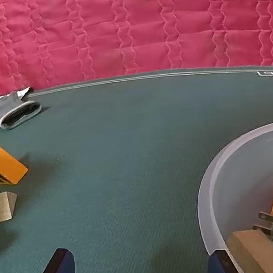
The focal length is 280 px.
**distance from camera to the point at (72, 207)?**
The depth is 23.6 cm.

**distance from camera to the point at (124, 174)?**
The depth is 26.8 cm.

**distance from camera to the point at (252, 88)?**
The depth is 41.6 cm.

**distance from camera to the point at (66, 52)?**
The depth is 61.3 cm.

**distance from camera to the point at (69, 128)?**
The depth is 39.6 cm.

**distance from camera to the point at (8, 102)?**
The depth is 54.2 cm.

